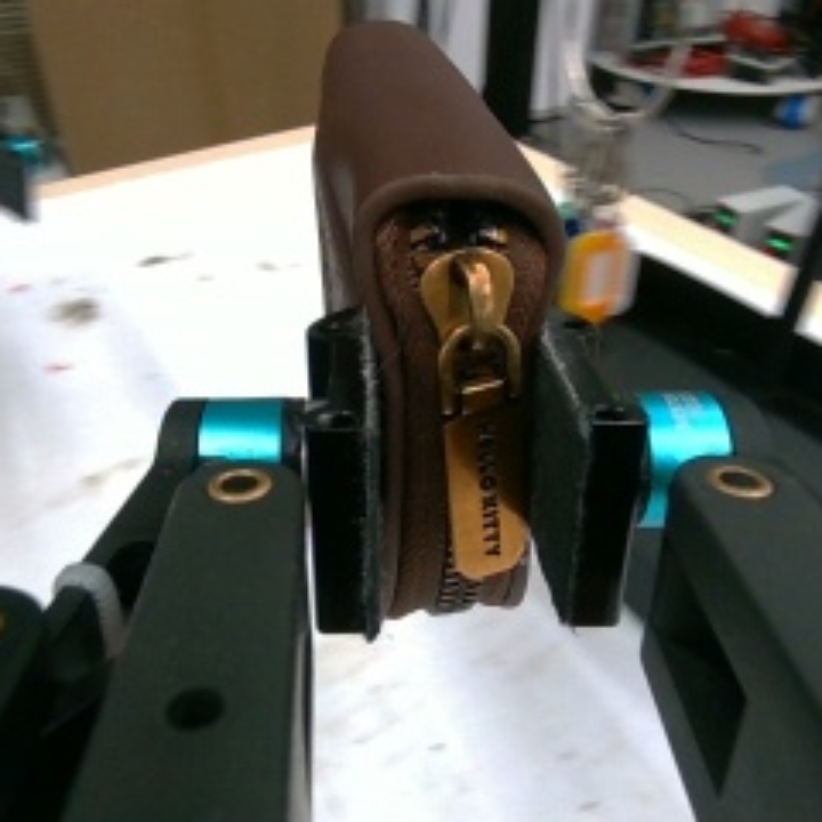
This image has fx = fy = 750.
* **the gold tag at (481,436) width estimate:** 1.1 centimeters.
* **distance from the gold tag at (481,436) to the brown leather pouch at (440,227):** 2.8 centimeters.
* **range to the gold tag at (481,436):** 10.1 centimeters.
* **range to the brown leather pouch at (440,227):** 9.7 centimeters.
